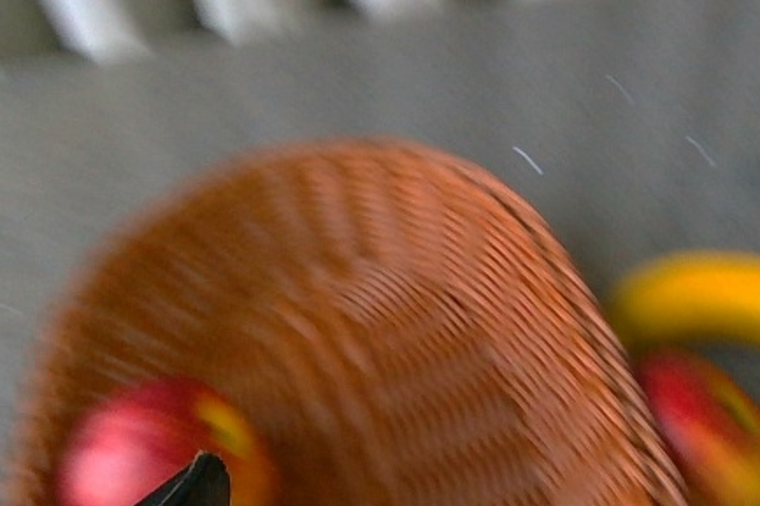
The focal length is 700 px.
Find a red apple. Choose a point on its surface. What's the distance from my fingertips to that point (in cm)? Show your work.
Where the fingertips would meet: at (502, 481), depth ~ 10.2 cm
Red apple: at (148, 433), depth ~ 23.2 cm
Ahead = object depth - fingertip depth = 23.2 - 10.2 = 13.0 cm
Right of the fingertips ~ -10.6 cm
Down from the fingertips ~ 1.1 cm
Distance = sqrt(ahead**2 + right**2 + down**2) = sqrt(13.0**2 + (-10.6)**2 + 1.1**2) = 16.8 cm
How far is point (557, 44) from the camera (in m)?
0.48
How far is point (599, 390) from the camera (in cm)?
23.4
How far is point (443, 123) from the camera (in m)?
0.44
